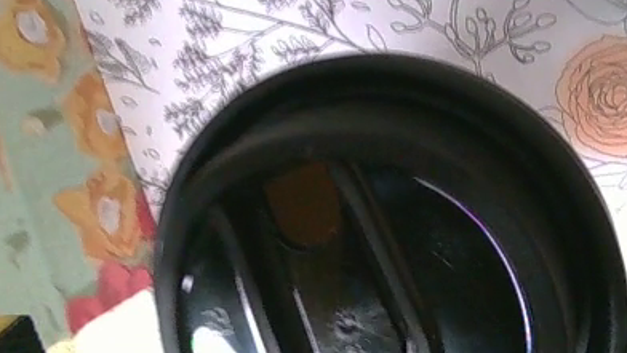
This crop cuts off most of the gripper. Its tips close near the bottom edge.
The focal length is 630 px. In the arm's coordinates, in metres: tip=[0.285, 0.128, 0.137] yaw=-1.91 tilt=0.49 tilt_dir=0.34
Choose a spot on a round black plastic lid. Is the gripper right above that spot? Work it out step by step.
Round black plastic lid: at (386, 272)
Spot straight below the gripper: (375, 307)
Offset right in the picture ≈ 0.002 m
Offset up in the picture ≈ 0.006 m
Picture right, in the arm's axes = (cos(yaw), sin(yaw)) = (cos(-1.91), sin(-1.91)) = (-0.333, -0.943)
Picture up, in the arm's axes = (-sin(yaw), cos(yaw)) = (0.943, -0.333)
Move = offset right × picture right + offset up × picture up = 0.002 × (-0.333, -0.943) + 0.006 × (0.943, -0.333) = (0.005, -0.004) m
Goal = tip + move = (0.285, 0.128) + (0.005, -0.004) = (0.290, 0.124) m
Length of the move = √(0.005² + (-0.004)²) = 0.006 m
Lined up (within 0.02 m)? 0.006 < 0.02, so yes
